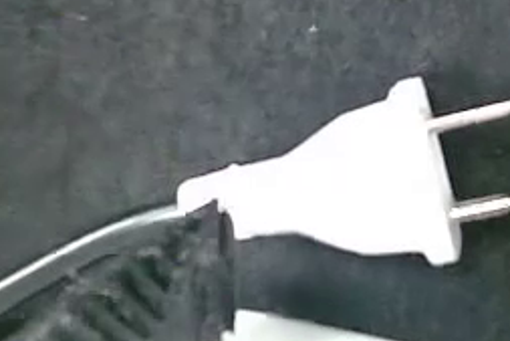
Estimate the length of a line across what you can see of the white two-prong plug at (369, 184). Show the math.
Physical size ≈ 2.2 cm
Edges: (361, 256), (380, 102)
Size in pixels = √((380 - 361)² + (256 - 102)²) = 155 px
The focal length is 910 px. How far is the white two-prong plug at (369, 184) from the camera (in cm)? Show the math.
Depth = focal length · physical size / size in pixels = 910 · 2.2 / 155 = 12.9 cm
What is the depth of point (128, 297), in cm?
10.7
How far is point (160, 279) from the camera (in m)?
0.111
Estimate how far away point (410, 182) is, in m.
0.125
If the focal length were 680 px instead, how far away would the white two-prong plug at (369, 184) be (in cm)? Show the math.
Depth = focal length · physical size / size in pixels = 680 · 2.2 / 155 = 9.7 cm
